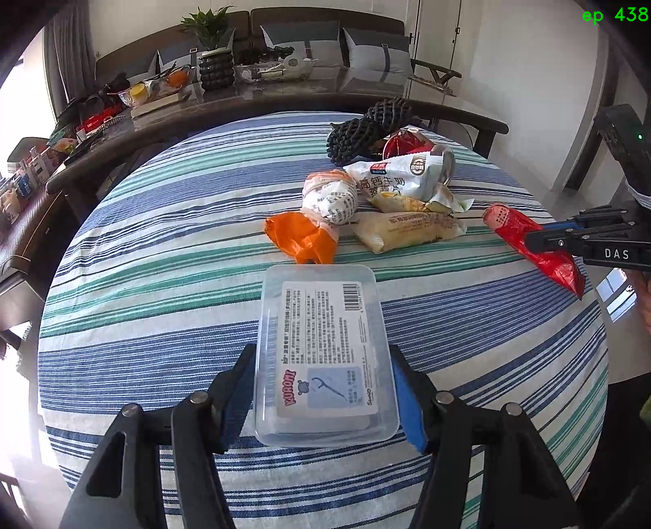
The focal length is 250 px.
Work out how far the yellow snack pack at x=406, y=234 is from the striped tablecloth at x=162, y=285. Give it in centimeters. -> Roughly 18.4 cm.
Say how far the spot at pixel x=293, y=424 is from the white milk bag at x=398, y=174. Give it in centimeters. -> Roughly 18.3 cm.
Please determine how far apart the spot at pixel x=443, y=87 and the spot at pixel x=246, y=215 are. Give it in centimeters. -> Roughly 195.0 cm.
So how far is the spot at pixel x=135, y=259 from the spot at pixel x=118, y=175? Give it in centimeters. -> Roughly 79.8 cm.
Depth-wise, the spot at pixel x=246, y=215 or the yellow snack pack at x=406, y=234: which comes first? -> The yellow snack pack at x=406, y=234.
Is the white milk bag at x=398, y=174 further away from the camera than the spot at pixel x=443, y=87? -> No.
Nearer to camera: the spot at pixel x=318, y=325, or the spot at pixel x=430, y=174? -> The spot at pixel x=318, y=325.
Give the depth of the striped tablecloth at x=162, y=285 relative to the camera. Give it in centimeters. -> Roughly 15.8 cm.
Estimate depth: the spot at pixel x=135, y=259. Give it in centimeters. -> Roughly 17.2 cm.
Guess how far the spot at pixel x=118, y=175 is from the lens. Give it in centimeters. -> Roughly 61.0 cm.
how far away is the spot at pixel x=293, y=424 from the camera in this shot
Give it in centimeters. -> Roughly 8.2 cm.
